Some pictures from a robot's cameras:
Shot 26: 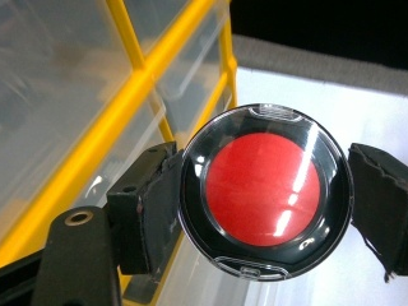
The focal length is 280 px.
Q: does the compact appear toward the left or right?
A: Right.
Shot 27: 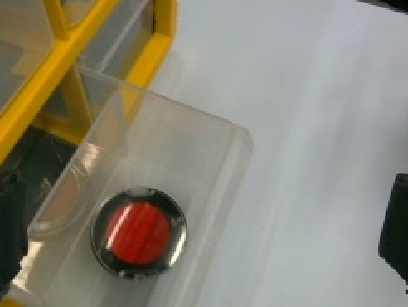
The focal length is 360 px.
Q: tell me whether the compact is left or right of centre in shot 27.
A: Left.
